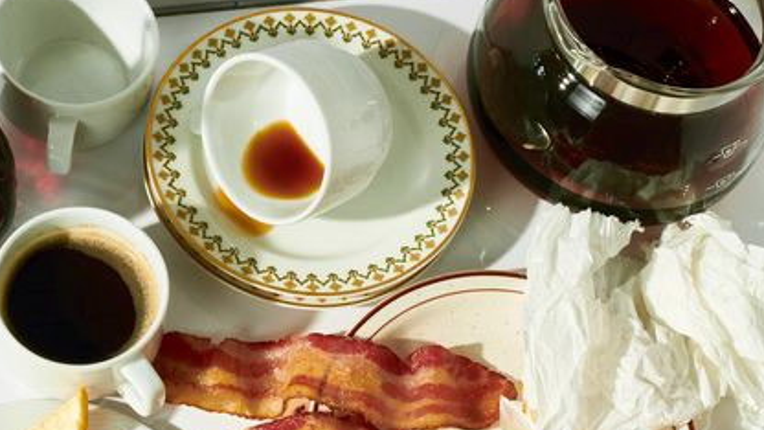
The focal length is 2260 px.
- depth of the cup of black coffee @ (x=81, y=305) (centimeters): 107
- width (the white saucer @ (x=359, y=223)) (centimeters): 16
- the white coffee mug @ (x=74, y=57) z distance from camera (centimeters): 111
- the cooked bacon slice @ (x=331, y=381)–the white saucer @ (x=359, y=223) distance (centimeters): 9
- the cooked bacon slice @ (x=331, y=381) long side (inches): 7
